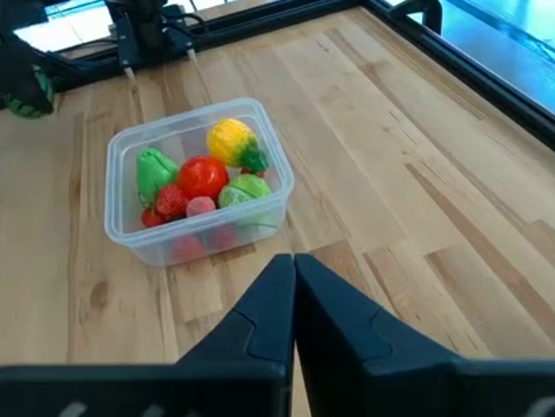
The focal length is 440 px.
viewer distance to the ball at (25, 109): 580 millimetres.
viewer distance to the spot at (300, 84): 603 millimetres.
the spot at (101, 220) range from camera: 466 millimetres.
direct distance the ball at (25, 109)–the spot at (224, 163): 331 millimetres.
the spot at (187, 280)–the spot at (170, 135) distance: 170 millimetres.
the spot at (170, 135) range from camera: 476 millimetres.
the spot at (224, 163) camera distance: 454 millimetres.
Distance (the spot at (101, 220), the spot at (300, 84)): 319 millimetres.
